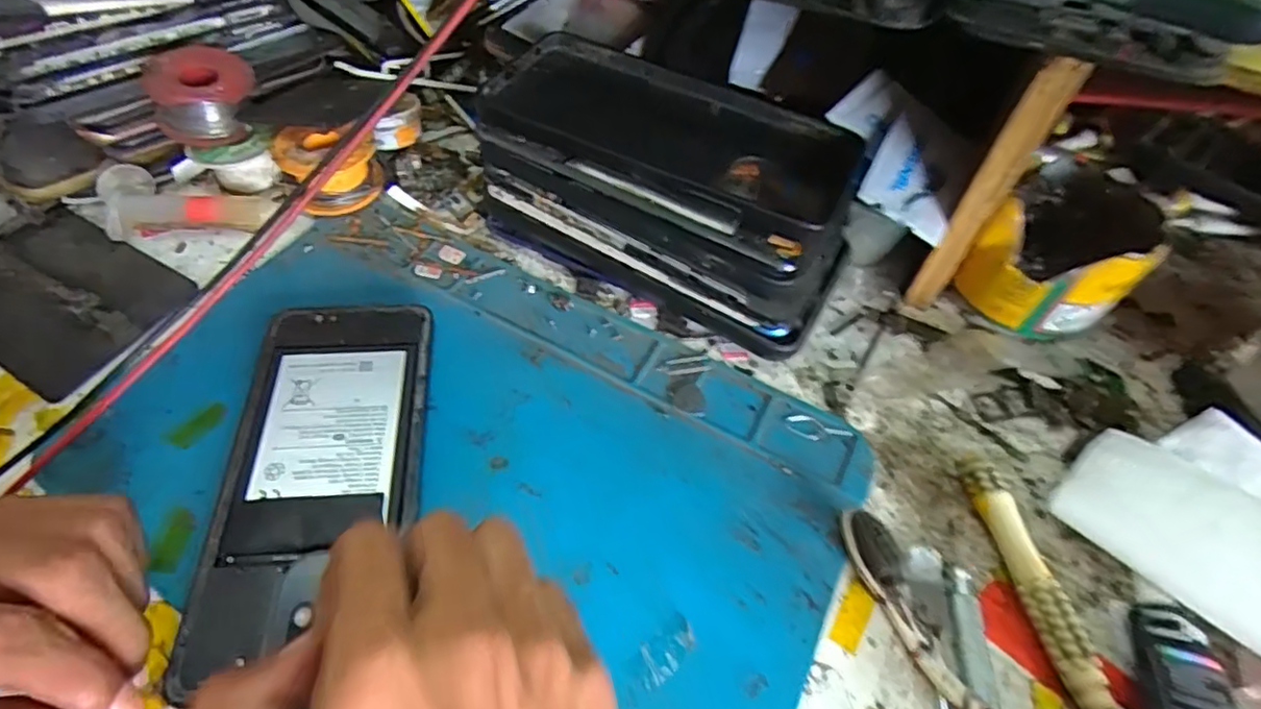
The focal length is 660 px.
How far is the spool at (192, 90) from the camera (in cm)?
36.5
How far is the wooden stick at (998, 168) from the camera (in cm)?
27.4
